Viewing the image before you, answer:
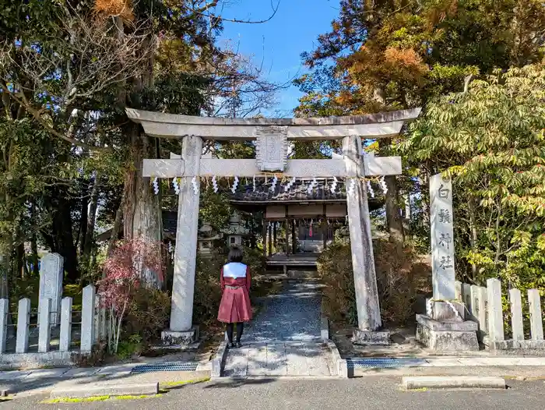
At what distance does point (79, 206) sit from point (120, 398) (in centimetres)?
1396

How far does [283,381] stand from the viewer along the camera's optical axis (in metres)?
4.96

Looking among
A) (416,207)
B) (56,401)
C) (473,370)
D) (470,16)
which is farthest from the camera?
(416,207)

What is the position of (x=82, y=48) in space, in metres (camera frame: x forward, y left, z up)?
(7.06, 3.71, 3.05)

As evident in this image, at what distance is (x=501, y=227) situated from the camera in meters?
6.85

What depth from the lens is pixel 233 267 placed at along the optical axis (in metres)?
6.10

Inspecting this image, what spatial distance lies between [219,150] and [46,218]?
551 cm

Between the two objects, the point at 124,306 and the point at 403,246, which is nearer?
the point at 124,306

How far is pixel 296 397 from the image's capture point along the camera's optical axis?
14.5 ft

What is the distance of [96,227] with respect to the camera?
1819 centimetres

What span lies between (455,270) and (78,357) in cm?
706

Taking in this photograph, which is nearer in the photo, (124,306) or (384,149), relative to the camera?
(124,306)

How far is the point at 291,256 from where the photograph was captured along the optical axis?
17094 mm

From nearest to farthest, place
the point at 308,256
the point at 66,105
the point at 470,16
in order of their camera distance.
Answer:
the point at 66,105, the point at 470,16, the point at 308,256

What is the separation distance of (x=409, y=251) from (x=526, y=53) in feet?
21.6

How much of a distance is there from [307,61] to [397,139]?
151 inches

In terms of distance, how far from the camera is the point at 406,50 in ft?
28.4

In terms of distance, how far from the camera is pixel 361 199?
22.7ft

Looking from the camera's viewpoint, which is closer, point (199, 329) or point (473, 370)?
point (473, 370)

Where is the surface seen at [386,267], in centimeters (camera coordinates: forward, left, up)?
(762, -241, -132)

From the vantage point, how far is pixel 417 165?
8.77 meters

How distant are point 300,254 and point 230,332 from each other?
38.4 ft

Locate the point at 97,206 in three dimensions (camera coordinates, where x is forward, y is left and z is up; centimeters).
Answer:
(1622, 785, -5)
